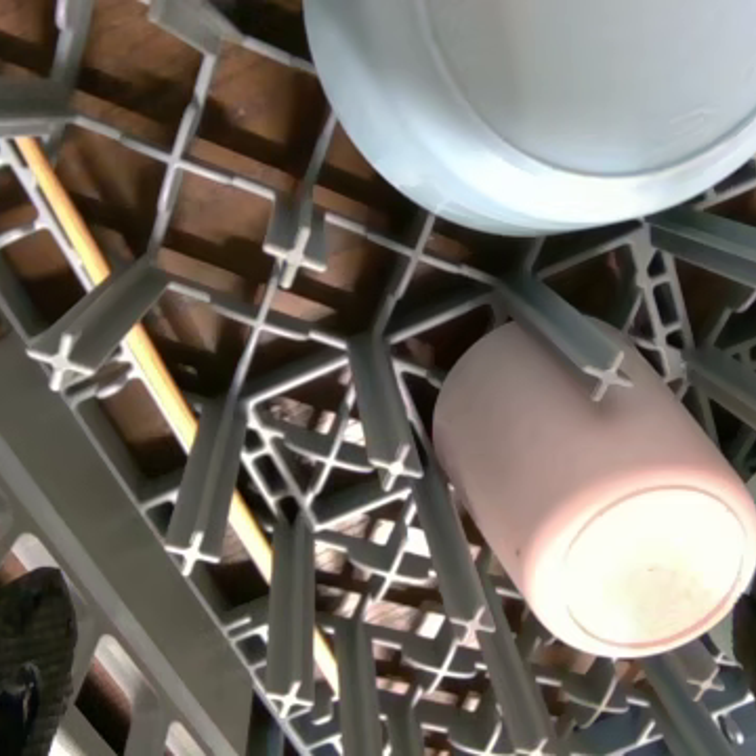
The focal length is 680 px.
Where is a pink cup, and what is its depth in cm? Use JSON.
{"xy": [599, 486], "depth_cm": 15.0}
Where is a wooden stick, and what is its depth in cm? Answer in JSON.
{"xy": [175, 408], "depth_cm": 22.6}
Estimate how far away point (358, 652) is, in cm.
26.0
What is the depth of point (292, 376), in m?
0.228
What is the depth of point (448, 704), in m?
0.302
